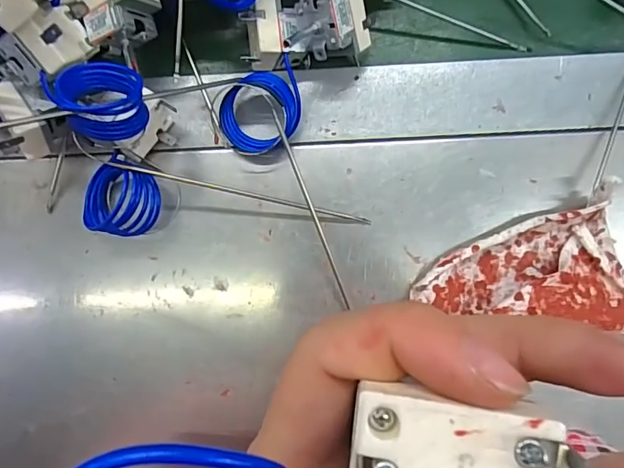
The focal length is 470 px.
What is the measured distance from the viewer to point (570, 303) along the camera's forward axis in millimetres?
266

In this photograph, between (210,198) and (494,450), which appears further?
(210,198)

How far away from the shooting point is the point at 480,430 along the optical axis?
83mm

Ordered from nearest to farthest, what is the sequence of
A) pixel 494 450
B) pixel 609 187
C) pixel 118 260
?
1. pixel 494 450
2. pixel 609 187
3. pixel 118 260

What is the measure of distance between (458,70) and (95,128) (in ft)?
0.71

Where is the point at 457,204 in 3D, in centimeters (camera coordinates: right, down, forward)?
(8.9, -1.8, 28.9)

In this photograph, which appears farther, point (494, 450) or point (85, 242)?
point (85, 242)

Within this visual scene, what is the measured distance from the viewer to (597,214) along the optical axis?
11.08 inches

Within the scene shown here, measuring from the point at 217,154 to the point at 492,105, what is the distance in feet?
0.58

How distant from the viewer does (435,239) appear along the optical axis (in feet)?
0.95

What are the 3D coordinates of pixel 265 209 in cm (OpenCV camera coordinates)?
(-2.9, -1.5, 29.3)

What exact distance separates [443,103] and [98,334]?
0.850 ft

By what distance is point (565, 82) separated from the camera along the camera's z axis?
0.29 metres

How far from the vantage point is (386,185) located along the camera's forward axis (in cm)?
29.1

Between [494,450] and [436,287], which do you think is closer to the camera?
[494,450]

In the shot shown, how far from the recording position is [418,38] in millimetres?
305

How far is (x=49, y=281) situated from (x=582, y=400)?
0.34 metres

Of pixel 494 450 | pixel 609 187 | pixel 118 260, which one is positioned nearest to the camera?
pixel 494 450

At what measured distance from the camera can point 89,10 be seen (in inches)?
10.21

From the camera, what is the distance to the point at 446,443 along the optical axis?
83 millimetres

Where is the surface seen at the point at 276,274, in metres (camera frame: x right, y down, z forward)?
(-0.022, 0.025, 0.291)

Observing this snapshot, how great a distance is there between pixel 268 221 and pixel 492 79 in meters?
0.17

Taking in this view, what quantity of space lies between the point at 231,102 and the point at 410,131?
0.11 m
